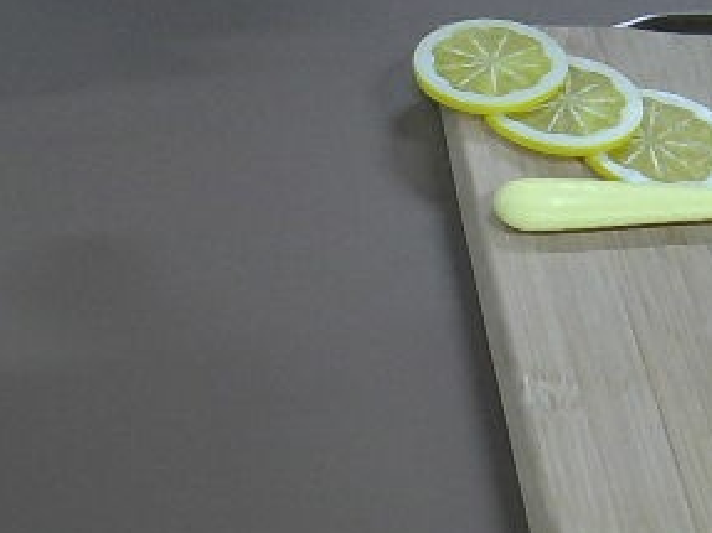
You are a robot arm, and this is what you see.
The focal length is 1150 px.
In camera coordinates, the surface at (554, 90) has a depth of 43.7 cm.
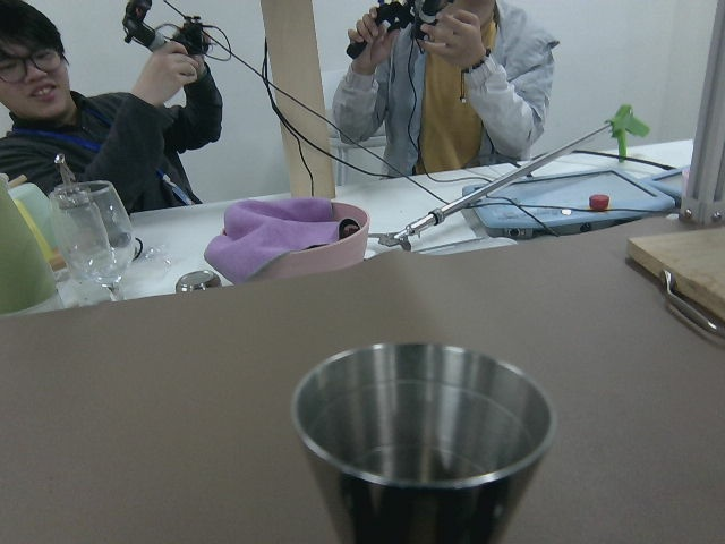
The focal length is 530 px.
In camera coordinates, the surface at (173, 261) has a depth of 85.3 cm.
